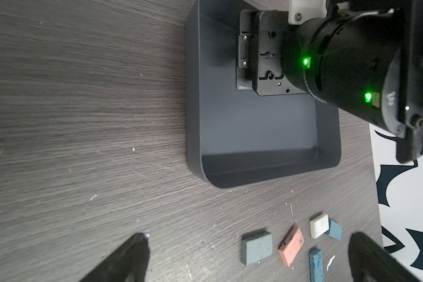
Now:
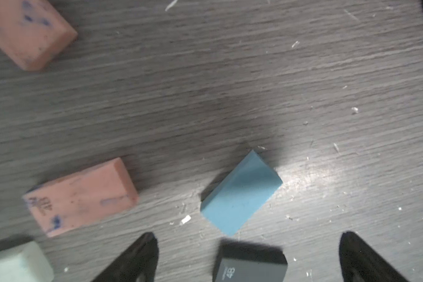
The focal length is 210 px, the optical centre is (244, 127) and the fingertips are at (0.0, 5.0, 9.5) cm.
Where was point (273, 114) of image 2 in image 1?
[68, 256]
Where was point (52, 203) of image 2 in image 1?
out of view
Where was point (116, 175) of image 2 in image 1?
out of view
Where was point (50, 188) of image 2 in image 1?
out of view
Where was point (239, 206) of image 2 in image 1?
out of view
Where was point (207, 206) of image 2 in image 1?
out of view
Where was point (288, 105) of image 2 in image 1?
[85, 244]
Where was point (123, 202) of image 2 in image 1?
out of view
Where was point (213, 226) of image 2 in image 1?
out of view
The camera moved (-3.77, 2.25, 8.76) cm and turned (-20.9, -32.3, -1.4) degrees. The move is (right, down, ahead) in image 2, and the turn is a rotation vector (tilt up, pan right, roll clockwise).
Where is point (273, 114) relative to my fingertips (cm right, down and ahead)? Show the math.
In image 1: (68, 256)
Lens distortion: small
With the camera's turn undone = (68, 256) rotated by (20.9, 32.3, 1.4) degrees = (224, 148)
Disparity in x = 224 - 273 = -49 px
Pixels from centre = 224 - 244 = -20 px
Depth = (focal length * move right - pixels from centre * move ahead) / disparity = (210 * (-3.77) - (-20) * 8.76) / (-49) = (-791.7 - (-175.2)) / (-49) = -616.5 / (-49) = 12.6 cm
Right of the camera = (x - centre x) * depth / focal length = (273 - 244) * 12.6 / 210 = 1.7 cm
Down from the camera = (y - centre y) * depth / focal length = (114 - 127) * 12.6 / 210 = -0.8 cm
Offset = (right, down, depth) - fingertips = (1.7, -0.8, 12.6) - (0.0, 5.0, 9.5) = (1.7, -5.8, 3.1) cm
Between the fingers? no
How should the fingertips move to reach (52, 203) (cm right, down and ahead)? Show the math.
In image 1: out of view, so can't triangulate
Depth ~ 10.3 cm
Right of the camera ~ -9.5 cm
Down from the camera ~ 3.5 cm
Offset = (right, down, depth) - fingertips = (-9.5, 3.5, 10.3) - (0.0, 5.0, 9.5) = (-9.5, -1.5, 0.8) cm
Between the fingers? no
